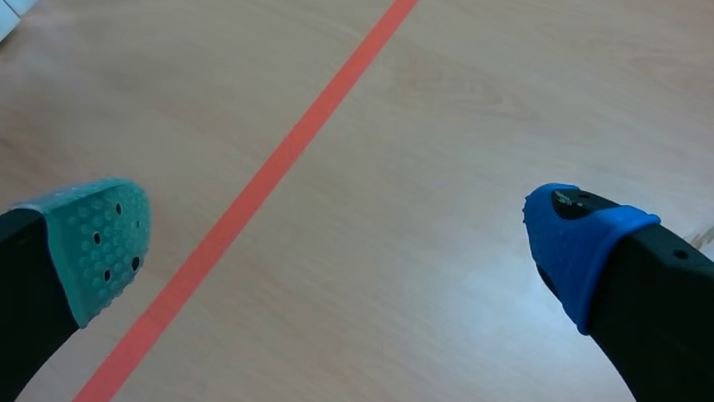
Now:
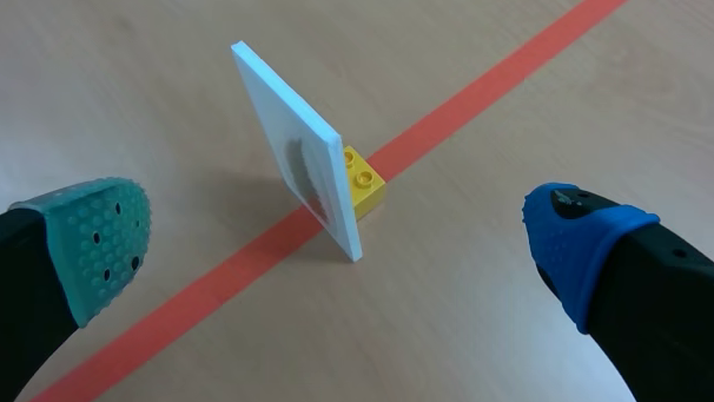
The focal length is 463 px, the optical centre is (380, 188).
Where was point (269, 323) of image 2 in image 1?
[207, 327]
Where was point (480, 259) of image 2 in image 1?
[347, 229]
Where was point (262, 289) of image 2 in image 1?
[194, 306]
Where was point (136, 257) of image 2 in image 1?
on the gripper
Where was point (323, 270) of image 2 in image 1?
[237, 276]
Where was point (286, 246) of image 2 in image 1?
[203, 269]
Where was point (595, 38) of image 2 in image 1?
[385, 54]
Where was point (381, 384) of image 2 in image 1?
[304, 337]
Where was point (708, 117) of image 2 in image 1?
[471, 88]
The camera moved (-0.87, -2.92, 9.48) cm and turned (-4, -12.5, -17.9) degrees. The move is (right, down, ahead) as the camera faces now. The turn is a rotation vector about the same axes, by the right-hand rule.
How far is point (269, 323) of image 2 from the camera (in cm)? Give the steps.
Same point in image 1: (207, 327)
Lens distortion: small
Without the rotation = (207, 327) rotated by (4, 12.5, 17.9) degrees = (289, 245)
Parallax in y = 245 − 323 = -78 px
Pixels from centre = 245 − 188 = 57 px
Depth = (focal length × move down − pixels from centre × move ahead) ÷ parallax = (463 × (-2.92) − 57 × 9.48) ÷ (-78) = (-1351.96 − 540.36) ÷ (-78) = -1892.32 ÷ (-78) = 24.3 cm
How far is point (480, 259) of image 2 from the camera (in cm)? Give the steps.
Same point in image 1: (347, 229)
Lens distortion: small
Without the rotation = (347, 229) rotated by (4, 12.5, 17.9) degrees = (441, 201)
Parallax in y = 201 − 259 = -58 px
Pixels from centre = 201 − 188 = 13 px
Depth = (focal length × move down − pixels from centre × move ahead) ÷ parallax = (463 × (-2.92) − 13 × 9.48) ÷ (-58) = (-1351.96 − 123.24) ÷ (-58) = -1475.2 ÷ (-58) = 25.4 cm
